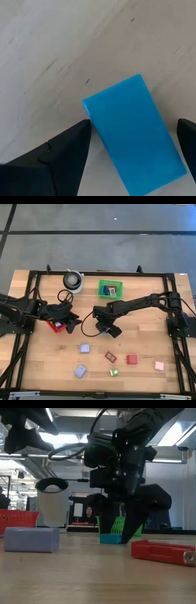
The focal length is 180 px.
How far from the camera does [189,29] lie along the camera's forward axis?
0.10m

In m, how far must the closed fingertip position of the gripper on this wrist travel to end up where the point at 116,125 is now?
0.02

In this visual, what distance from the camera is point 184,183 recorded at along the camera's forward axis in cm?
10.4

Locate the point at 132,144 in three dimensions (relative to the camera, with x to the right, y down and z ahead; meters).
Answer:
(0.018, 0.023, 0.088)

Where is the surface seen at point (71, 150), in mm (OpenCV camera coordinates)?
(-11, 22, 76)

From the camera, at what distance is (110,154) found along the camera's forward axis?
0.09 m

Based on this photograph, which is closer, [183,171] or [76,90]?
[183,171]

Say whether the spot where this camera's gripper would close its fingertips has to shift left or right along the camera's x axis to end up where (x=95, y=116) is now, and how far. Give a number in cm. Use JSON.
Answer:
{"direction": "left", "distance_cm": 2.5}

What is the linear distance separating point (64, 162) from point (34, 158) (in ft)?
0.04

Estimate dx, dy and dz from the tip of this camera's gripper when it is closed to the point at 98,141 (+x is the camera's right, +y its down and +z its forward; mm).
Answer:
(-24, 8, 1)

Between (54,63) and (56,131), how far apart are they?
4.1cm

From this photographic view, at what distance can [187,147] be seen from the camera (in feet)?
0.29

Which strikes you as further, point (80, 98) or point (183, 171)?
point (80, 98)

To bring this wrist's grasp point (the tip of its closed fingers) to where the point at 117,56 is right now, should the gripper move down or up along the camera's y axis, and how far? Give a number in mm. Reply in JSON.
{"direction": "up", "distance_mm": 42}

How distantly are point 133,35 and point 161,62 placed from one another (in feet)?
0.08

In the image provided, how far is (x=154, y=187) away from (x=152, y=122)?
0.112 feet

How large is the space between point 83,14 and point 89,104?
0.178 ft

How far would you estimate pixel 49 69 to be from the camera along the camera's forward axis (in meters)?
0.11

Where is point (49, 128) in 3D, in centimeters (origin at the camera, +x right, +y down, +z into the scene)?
(-2.9, 1.8, 11.1)

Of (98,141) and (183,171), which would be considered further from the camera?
(98,141)

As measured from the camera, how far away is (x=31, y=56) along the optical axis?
0.11 m

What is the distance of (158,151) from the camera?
88 millimetres

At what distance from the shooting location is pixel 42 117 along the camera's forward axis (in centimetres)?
11.1

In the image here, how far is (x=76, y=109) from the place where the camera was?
0.11 m
